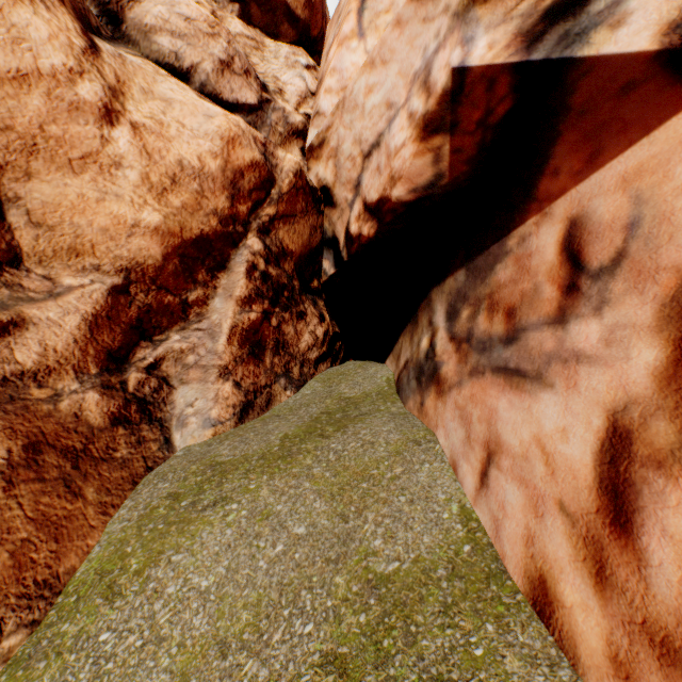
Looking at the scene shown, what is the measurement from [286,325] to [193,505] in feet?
13.0

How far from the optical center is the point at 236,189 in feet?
18.5

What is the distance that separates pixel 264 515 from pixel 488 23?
19.3 feet

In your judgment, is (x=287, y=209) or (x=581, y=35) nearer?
(x=581, y=35)

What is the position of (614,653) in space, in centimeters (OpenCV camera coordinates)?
(178, 204, 222)

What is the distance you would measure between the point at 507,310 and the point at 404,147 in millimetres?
2600

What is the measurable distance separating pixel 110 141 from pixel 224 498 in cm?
499

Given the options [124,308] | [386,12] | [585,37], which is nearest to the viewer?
[585,37]

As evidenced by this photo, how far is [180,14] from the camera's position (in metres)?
5.77

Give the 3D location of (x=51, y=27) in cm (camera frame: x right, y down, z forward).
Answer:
(-338, -366, 398)

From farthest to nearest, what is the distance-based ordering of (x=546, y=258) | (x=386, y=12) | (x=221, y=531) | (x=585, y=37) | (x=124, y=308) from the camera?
1. (x=386, y=12)
2. (x=124, y=308)
3. (x=221, y=531)
4. (x=546, y=258)
5. (x=585, y=37)

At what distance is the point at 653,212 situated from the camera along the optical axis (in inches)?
94.5

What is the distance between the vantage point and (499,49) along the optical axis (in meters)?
3.23

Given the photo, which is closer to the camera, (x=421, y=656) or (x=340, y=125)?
(x=421, y=656)

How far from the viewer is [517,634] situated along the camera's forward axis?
2766mm

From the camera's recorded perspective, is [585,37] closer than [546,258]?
Yes

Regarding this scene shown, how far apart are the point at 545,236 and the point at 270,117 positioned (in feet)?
20.2

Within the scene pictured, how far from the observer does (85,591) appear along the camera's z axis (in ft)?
12.2

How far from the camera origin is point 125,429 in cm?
545

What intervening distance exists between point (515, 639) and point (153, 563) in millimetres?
3623

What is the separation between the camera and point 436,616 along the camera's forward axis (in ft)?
9.95

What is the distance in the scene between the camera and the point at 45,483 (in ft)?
13.5

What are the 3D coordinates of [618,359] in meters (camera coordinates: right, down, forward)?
(2.03, 0.14, 2.49)
